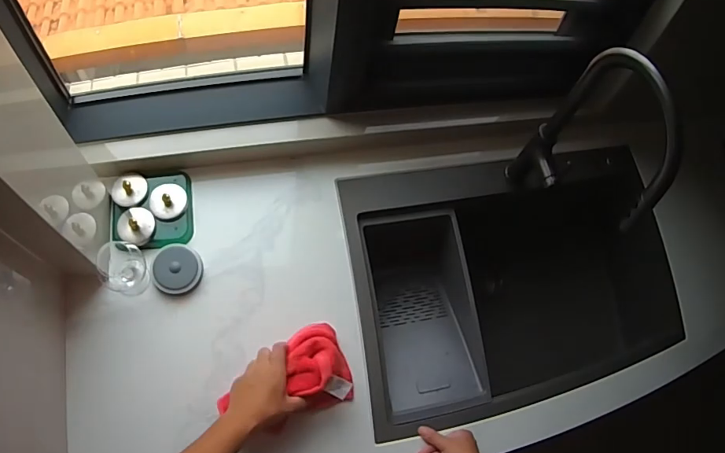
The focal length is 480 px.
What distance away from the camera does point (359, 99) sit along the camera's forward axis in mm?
863

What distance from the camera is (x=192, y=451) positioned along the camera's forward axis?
50.8 centimetres

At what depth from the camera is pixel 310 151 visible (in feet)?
2.88

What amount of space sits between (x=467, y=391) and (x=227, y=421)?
45.3 centimetres

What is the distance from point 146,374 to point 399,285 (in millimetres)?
534

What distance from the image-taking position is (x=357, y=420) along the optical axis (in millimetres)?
752

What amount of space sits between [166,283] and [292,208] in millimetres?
258

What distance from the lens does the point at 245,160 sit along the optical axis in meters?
0.86

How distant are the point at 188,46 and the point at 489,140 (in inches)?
148.39

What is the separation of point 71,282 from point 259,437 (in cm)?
41.5

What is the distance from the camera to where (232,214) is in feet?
2.73

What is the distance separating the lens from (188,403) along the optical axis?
70.0 centimetres

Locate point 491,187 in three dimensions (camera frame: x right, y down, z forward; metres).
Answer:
(0.272, -0.073, 0.981)

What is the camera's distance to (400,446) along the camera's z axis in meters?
0.75

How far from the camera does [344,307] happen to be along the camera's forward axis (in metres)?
0.81

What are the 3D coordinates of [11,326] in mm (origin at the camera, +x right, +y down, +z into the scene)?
(-592, 195, 664)

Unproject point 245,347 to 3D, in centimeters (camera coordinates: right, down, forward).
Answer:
(-18.3, 20.1, 75.7)
